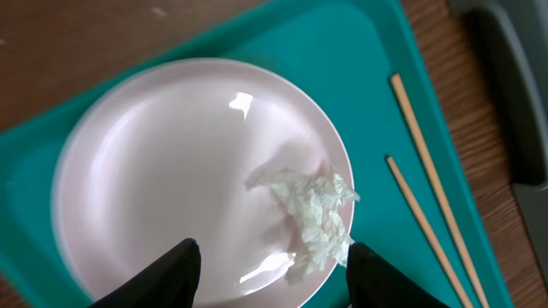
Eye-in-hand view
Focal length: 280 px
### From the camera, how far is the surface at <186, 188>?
around 7.4 inches

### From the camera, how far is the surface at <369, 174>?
around 8.5 inches

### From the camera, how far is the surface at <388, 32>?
around 7.7 inches

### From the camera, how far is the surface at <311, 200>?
around 8.0 inches

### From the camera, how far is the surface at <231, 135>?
around 7.4 inches

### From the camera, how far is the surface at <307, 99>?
around 7.0 inches

